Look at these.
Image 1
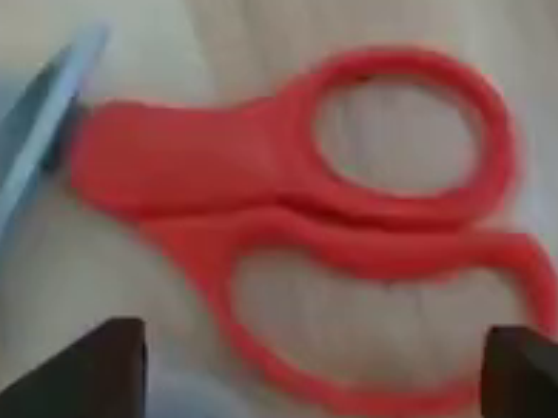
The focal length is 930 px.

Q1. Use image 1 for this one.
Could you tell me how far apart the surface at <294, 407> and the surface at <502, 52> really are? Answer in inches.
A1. 2.5 in.

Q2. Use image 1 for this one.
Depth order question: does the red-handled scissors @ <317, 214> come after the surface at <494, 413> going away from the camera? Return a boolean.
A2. True

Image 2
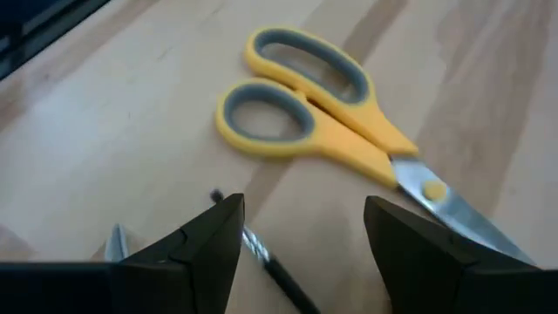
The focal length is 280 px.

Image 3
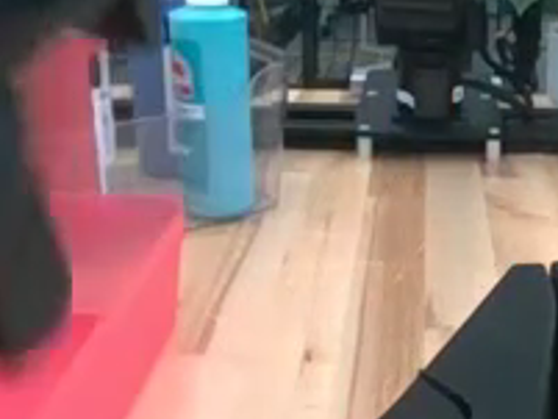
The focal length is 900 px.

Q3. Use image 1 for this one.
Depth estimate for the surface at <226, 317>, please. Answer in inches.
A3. 5.5 in.

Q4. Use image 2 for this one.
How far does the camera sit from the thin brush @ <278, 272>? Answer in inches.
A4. 4.5 in.

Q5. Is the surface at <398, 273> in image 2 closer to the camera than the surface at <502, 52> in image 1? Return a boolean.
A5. True

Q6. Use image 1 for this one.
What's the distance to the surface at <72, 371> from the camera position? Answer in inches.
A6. 3.5 in.

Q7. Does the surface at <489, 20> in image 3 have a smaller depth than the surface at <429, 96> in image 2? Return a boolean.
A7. False

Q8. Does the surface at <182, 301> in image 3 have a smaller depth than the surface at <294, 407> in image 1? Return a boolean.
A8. False

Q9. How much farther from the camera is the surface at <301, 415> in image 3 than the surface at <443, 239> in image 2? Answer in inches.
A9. 14.4 in.

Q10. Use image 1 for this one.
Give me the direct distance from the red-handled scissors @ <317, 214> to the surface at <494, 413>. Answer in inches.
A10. 1.9 in.

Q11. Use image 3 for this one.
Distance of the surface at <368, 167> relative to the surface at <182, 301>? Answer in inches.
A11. 9.6 in.

